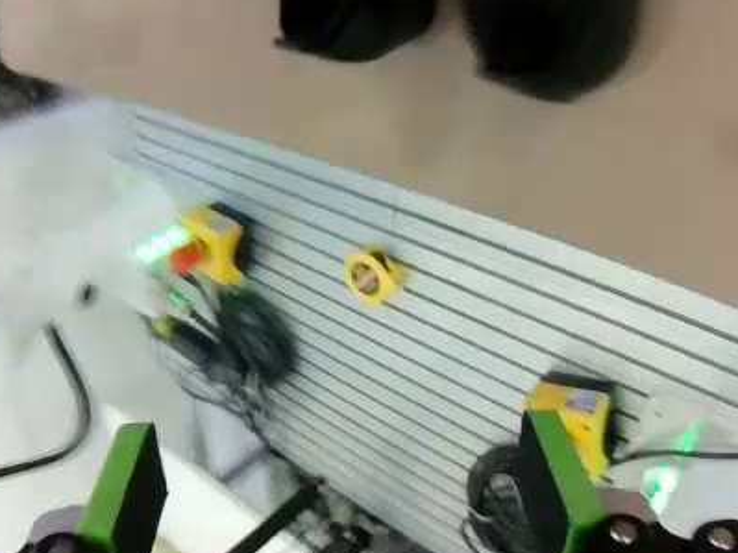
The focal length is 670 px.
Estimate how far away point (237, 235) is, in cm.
82.3
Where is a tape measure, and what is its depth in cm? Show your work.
Location: (372, 272)
Endpoints: (351, 254), (391, 294)
Apparent size = sqrt((391 - 351)**2 + (294 - 254)**2) = 57 px
Real size ~ 5.9 cm
Depth = focal length * real size / apparent size = 670 * 5.9 / 57 = 69.4 cm
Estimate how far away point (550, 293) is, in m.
0.58
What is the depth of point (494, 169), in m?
0.41
